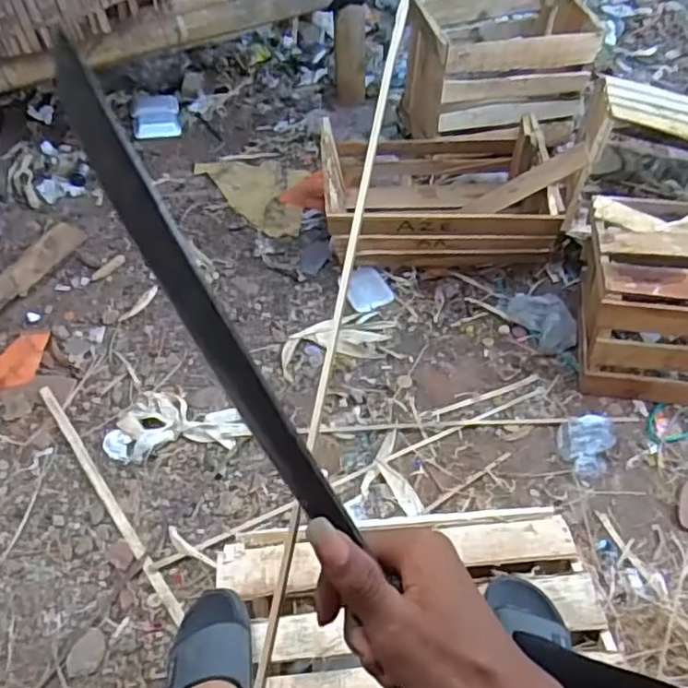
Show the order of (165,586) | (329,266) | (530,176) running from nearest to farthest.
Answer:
1. (165,586)
2. (530,176)
3. (329,266)

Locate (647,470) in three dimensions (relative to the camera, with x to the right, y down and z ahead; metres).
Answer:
(0.704, 0.294, 1.503)

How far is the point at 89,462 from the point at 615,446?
4.097 feet

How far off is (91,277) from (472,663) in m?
1.940

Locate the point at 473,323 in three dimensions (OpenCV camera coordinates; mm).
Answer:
(366, -59, 1832)

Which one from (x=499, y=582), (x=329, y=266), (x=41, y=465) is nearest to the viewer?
(x=499, y=582)

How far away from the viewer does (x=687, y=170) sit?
2.104 meters

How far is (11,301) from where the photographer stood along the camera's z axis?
75.27 inches

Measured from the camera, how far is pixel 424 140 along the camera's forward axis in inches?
86.03

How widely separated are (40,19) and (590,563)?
6.526 feet

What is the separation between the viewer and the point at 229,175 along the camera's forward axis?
237.5 cm

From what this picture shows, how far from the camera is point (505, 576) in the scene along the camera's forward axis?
0.894 m

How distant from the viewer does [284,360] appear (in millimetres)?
1754

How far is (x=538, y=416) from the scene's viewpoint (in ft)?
5.276

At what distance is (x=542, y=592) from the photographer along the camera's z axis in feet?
2.866

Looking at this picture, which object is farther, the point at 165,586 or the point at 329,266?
the point at 329,266

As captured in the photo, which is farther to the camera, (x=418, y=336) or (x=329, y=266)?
(x=329, y=266)

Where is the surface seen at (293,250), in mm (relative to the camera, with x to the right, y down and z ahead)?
(-161, -301, 2083)

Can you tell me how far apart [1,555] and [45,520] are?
108 millimetres

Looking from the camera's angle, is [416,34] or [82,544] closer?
[82,544]

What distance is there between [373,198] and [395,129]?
0.431m

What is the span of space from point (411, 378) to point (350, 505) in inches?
16.27

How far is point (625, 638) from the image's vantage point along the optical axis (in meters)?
1.218
